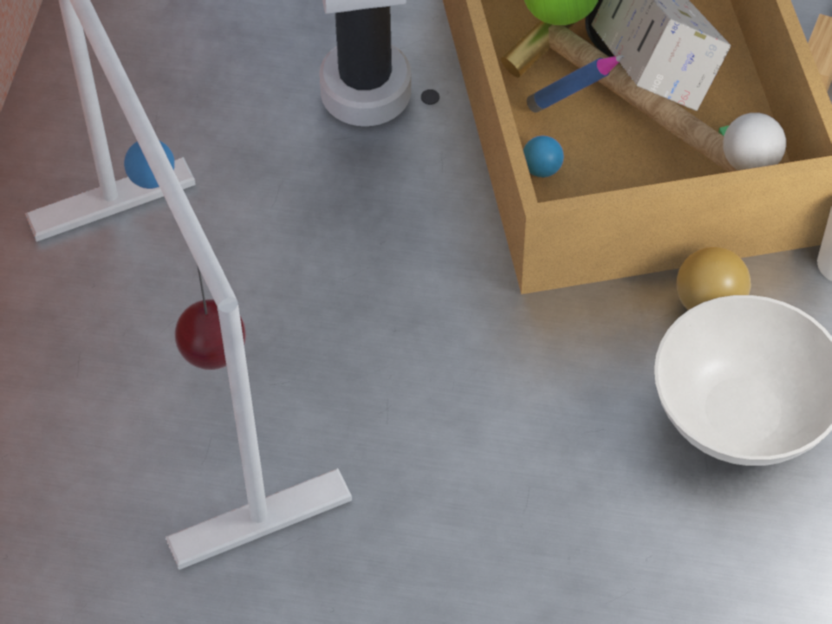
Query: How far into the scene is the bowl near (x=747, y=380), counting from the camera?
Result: 6.1 ft
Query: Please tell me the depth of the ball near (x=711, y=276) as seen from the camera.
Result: 6.1 ft
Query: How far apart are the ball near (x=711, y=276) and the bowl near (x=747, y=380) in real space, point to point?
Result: 0.3 ft
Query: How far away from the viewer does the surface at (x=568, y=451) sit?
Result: 6.0 ft
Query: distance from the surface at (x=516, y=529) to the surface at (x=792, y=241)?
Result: 1.3 ft
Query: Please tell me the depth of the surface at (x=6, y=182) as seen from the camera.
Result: 6.5 ft
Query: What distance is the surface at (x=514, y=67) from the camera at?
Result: 6.7 ft
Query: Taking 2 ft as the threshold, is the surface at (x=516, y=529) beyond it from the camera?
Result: yes
